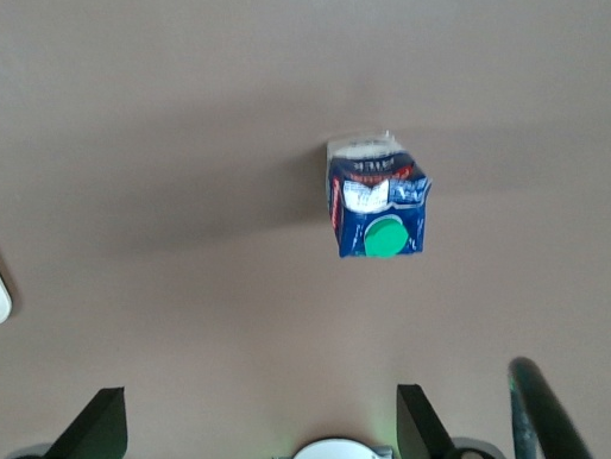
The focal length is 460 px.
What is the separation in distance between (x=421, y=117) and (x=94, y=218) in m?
0.41

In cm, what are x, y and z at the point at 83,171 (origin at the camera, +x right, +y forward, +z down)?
(-26.4, 53.6, -6.8)

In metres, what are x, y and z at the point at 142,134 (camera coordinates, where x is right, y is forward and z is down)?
(-0.187, 0.519, -0.108)

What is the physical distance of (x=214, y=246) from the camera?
57.4cm

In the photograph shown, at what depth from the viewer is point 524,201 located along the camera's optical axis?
55.0 cm

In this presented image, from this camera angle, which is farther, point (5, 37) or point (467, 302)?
point (467, 302)

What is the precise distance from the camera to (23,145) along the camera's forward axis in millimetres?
523

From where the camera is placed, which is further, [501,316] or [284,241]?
[501,316]

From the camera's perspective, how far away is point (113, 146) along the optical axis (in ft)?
1.72

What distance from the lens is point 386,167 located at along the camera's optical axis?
382 millimetres

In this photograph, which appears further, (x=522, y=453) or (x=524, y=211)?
(x=524, y=211)

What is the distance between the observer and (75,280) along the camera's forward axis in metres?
0.59

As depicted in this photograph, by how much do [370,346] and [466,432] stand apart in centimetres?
21.8

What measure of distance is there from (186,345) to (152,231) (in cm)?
17.4

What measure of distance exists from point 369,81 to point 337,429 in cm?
50.2

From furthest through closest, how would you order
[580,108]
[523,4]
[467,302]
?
[467,302] > [580,108] > [523,4]

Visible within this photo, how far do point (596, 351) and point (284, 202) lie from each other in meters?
0.47

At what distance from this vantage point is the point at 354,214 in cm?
34.7

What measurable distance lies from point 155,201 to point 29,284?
8.62 inches

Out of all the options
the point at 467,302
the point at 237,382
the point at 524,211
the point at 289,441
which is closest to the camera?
the point at 524,211

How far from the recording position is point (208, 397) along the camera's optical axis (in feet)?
2.20

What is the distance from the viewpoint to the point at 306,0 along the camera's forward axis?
1.525ft

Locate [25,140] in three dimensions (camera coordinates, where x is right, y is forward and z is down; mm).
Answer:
(-326, 521, -103)
